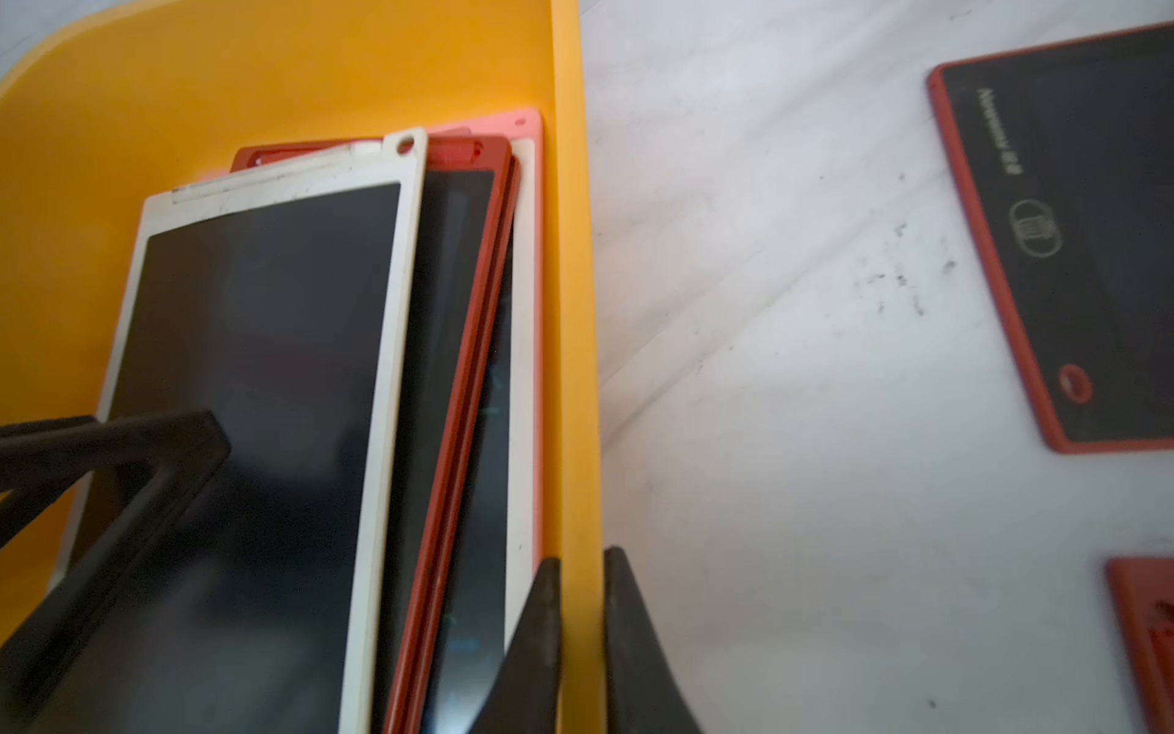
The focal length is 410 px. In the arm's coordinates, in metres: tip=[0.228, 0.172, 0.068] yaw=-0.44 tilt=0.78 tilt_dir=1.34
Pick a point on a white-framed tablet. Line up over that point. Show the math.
White-framed tablet: pixel (373, 164)
Spot straight below the gripper: (607, 551)
Error right in the picture: about -0.080 m
Error up in the picture: about 0.129 m
Picture right, in the arm's axes = (cos(yaw), sin(yaw)) = (cos(-0.44), sin(-0.44)) = (0.905, -0.426)
Picture up, in the arm's axes = (-sin(yaw), cos(yaw)) = (0.426, 0.905)
Move = error right * picture right + error up * picture up = -0.080 * (0.905, -0.426) + 0.129 * (0.426, 0.905) = (-0.017, 0.151) m
Target = tip + move = (0.228, 0.172) + (-0.017, 0.151) = (0.211, 0.323) m
Distance to move = sqrt((-0.017)^2 + 0.151^2) = 0.152 m
Lined up already (within 0.02 m)? 0.152 >= 0.02, so no
